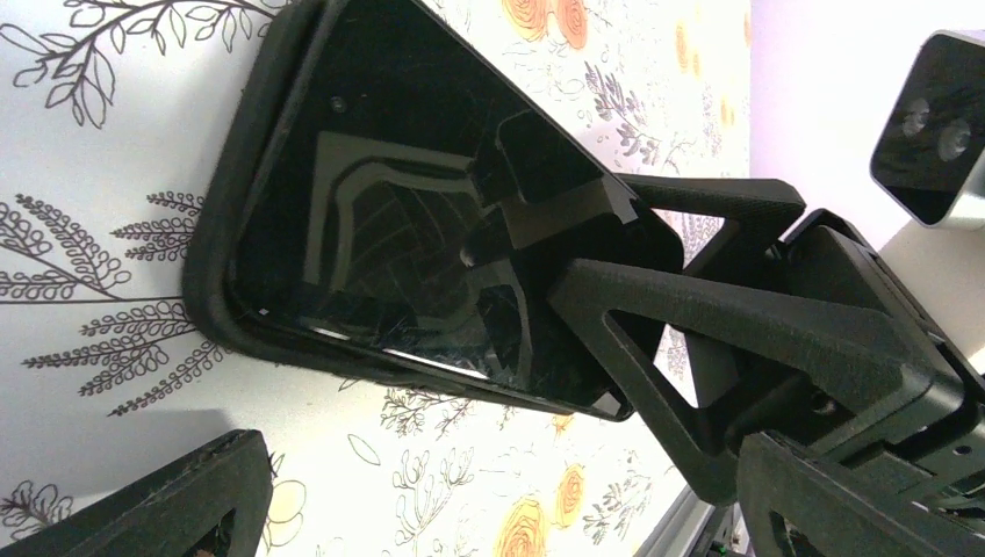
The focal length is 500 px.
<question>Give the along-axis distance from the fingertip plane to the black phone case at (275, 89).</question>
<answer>Roughly 25 millimeters ahead of the tips.</answer>
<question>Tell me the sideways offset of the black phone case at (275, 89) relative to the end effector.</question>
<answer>Roughly 42 millimeters to the left.</answer>
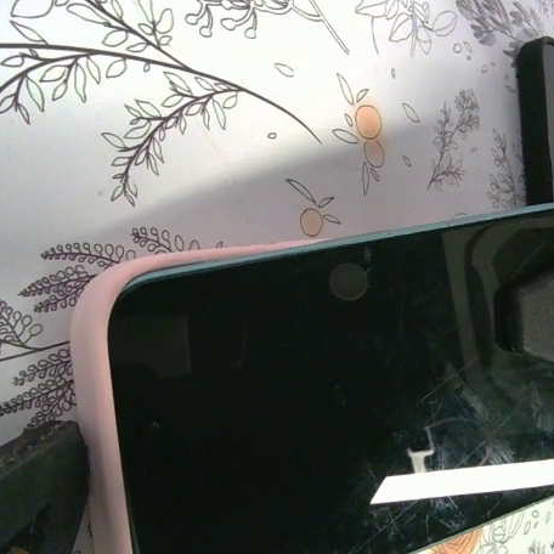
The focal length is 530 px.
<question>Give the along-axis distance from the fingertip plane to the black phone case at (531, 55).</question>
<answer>Roughly 187 millimeters ahead of the tips.</answer>
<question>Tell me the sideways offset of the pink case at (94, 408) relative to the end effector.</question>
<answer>Roughly 42 millimeters to the left.</answer>
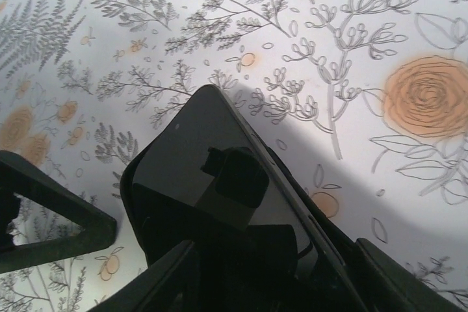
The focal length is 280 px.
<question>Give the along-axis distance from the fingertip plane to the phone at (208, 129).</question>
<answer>Roughly 57 millimeters ahead of the tips.</answer>
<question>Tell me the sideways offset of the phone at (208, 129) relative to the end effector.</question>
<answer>Roughly 34 millimeters to the left.</answer>
